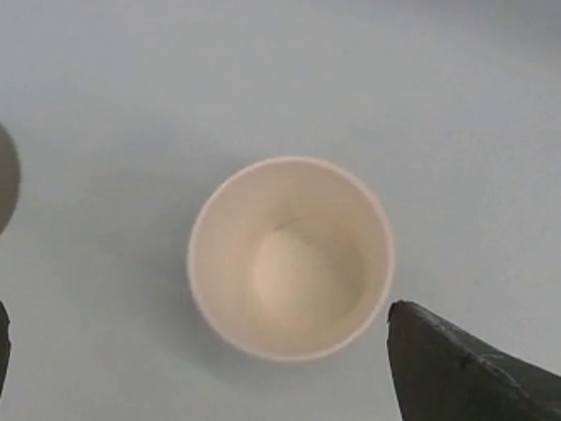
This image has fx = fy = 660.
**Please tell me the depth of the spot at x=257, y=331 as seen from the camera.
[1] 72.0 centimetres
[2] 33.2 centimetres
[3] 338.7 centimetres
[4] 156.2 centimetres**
2

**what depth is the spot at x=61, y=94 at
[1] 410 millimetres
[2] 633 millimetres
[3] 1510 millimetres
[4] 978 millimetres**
1

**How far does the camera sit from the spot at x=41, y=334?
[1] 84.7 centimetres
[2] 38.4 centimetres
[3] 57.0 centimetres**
2

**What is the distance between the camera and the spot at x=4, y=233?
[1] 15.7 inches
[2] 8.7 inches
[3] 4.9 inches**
1

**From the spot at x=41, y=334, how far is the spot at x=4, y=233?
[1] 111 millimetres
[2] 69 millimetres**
2

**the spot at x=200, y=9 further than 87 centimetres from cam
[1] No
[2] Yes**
1

